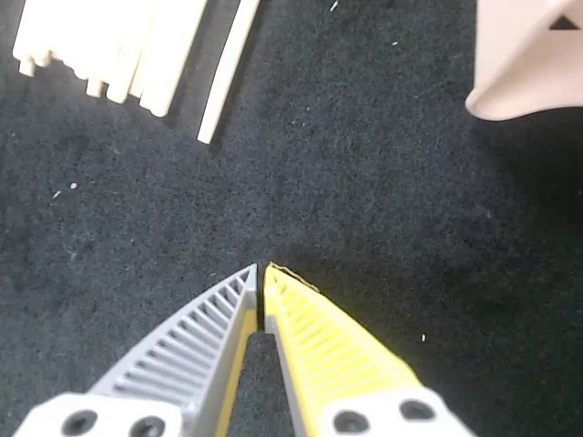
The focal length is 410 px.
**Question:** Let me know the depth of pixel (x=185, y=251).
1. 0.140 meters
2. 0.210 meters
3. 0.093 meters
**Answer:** 1

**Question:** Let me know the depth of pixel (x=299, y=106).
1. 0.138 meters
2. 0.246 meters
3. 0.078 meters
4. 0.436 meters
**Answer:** 1

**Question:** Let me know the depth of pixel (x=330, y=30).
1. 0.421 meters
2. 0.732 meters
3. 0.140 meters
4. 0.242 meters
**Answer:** 3

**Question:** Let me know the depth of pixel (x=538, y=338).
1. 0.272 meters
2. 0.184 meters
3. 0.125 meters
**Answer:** 3

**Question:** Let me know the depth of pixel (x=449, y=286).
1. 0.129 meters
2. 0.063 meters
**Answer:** 1

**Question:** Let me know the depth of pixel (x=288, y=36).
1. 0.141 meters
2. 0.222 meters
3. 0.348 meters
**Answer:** 1

